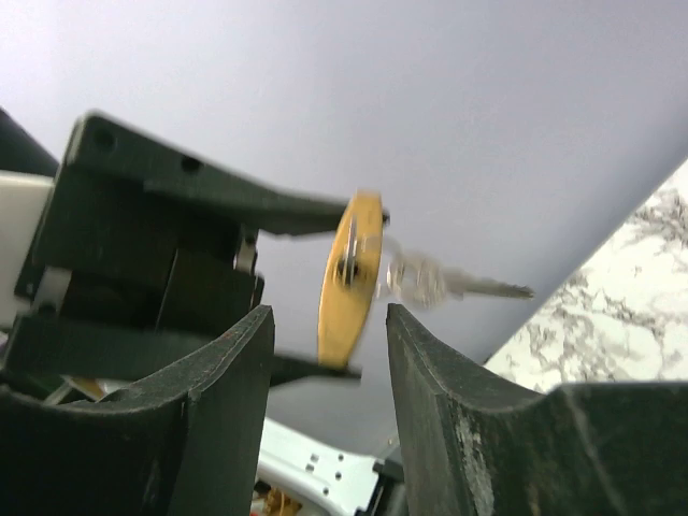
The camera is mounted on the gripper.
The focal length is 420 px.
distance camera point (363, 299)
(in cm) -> I'd say 12.9 centimetres.
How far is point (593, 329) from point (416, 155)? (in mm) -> 325 millimetres
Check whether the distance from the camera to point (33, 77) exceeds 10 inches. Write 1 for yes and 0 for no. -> 1
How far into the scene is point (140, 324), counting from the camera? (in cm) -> Looks like 18.4 centimetres.
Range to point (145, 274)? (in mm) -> Its depth is about 178 millimetres.
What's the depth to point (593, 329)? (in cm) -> Roughly 51.4 centimetres from the viewpoint.
